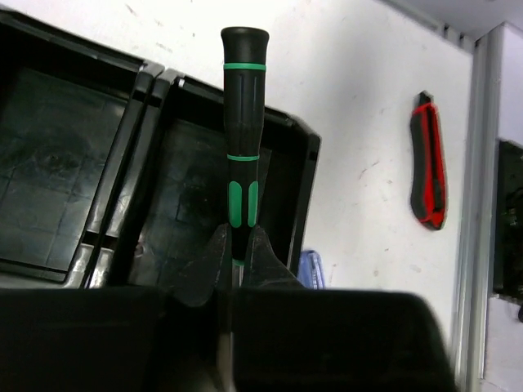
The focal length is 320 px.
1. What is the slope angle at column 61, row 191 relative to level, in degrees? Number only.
0
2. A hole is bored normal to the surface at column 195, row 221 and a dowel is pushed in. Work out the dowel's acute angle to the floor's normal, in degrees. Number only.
1
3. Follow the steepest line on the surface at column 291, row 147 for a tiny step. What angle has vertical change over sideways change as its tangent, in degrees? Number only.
90
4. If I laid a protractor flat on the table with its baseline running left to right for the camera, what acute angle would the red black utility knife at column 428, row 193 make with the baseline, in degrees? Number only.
88
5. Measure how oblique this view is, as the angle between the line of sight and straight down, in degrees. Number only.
23
